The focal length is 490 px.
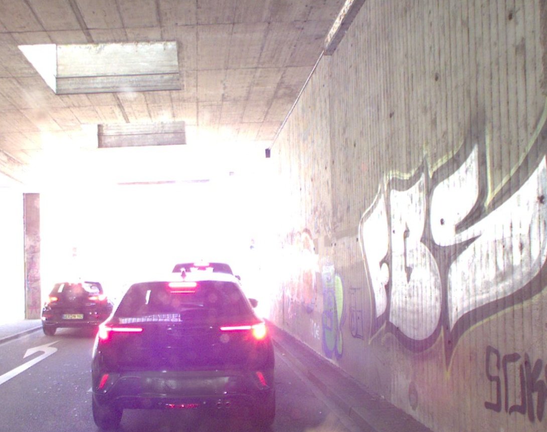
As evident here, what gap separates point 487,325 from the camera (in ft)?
12.1

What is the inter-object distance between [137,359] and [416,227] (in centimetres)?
288

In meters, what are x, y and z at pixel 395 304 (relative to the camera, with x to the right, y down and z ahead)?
(1.23, 0.93, 5.28)

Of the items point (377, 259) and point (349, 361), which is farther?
point (349, 361)

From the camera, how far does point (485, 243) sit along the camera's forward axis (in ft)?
12.2

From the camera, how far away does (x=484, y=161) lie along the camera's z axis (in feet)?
12.4

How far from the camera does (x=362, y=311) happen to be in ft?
20.6

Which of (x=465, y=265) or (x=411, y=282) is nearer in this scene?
(x=465, y=265)

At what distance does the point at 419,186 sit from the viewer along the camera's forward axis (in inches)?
190

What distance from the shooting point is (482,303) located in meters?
3.72

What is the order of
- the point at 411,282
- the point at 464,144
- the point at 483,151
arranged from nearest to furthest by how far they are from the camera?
1. the point at 483,151
2. the point at 464,144
3. the point at 411,282

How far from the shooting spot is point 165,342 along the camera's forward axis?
419 cm

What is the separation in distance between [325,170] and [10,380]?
5.68 m

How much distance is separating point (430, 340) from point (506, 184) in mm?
1656

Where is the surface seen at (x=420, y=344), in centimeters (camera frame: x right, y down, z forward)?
(132, 119, 468)

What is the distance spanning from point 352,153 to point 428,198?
91.3 inches

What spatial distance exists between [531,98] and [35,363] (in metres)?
7.63

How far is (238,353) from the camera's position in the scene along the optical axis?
14.2 ft

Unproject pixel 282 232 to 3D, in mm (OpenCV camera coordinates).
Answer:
(126, 439, 12009)

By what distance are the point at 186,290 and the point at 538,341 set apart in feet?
9.63

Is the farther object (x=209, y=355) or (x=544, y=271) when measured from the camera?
(x=209, y=355)

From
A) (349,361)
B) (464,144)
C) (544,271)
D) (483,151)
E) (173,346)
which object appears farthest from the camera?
(349,361)

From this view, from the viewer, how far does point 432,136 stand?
4549 mm
